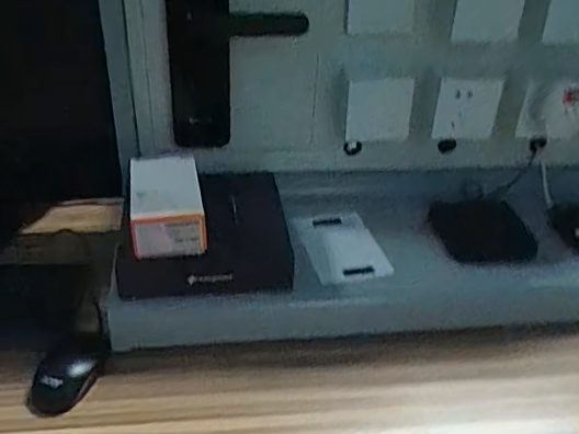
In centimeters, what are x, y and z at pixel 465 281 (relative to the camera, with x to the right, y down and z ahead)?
(21.7, 7.9, 76.3)

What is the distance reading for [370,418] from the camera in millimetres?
657

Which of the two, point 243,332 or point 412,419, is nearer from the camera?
point 412,419

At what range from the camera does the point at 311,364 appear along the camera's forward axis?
2.350 ft

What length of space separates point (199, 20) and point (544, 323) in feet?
1.86

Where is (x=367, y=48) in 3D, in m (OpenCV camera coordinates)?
(0.104, -0.223, 0.819)

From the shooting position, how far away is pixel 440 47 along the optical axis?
78.0cm

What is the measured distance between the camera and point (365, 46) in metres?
0.81

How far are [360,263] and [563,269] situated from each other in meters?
0.26

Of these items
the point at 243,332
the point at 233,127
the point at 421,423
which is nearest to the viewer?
the point at 421,423

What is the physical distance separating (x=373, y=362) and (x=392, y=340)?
1.67 inches

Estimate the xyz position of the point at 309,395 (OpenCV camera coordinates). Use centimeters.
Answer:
(2.2, 19.7, 68.2)

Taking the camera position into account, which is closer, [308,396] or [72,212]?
[308,396]

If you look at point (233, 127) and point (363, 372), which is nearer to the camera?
point (363, 372)

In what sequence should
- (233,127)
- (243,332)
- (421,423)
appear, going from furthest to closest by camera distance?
1. (233,127)
2. (243,332)
3. (421,423)

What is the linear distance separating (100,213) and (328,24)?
17.06 inches

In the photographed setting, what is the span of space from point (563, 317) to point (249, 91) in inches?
19.60

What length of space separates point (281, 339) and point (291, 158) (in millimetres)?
270

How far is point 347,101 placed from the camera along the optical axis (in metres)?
0.82

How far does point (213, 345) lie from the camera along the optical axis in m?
0.73

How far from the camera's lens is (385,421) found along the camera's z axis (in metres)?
0.66

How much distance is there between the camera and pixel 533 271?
2.529ft

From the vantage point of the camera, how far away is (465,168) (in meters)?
0.91
